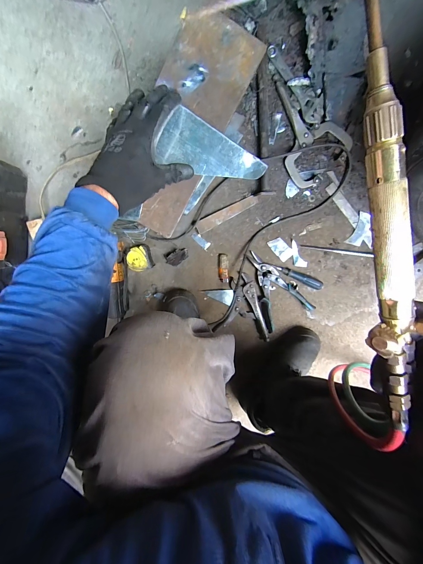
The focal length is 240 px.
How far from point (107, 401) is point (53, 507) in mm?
89

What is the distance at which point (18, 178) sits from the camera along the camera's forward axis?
597 mm

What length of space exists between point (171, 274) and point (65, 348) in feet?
1.348

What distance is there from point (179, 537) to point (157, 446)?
2.66 inches

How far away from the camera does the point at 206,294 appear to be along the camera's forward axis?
0.694 meters

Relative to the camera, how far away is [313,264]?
2.232 ft

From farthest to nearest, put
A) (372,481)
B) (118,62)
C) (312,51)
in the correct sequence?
(118,62), (312,51), (372,481)

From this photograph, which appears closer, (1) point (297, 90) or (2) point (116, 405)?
(2) point (116, 405)

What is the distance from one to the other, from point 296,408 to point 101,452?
1.438ft

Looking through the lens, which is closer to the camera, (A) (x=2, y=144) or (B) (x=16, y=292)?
(B) (x=16, y=292)

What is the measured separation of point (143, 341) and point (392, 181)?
0.261 meters

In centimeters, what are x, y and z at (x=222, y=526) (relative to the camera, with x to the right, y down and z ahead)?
(1.0, 21.4, 21.0)

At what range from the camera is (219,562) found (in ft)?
0.598

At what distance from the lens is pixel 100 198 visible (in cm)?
30.5

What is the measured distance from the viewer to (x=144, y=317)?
26.8 cm

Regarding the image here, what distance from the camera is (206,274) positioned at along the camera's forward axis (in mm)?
681

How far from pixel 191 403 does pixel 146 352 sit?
2.69 inches

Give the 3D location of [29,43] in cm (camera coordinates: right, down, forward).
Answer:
(-43.8, -57.3, 57.8)

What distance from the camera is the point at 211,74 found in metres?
0.363

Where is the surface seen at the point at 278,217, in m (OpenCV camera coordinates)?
(0.180, -0.173, 0.648)

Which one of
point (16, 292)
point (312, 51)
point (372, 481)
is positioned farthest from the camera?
point (312, 51)

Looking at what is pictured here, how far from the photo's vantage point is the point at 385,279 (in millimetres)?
213

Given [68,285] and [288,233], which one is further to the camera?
[288,233]
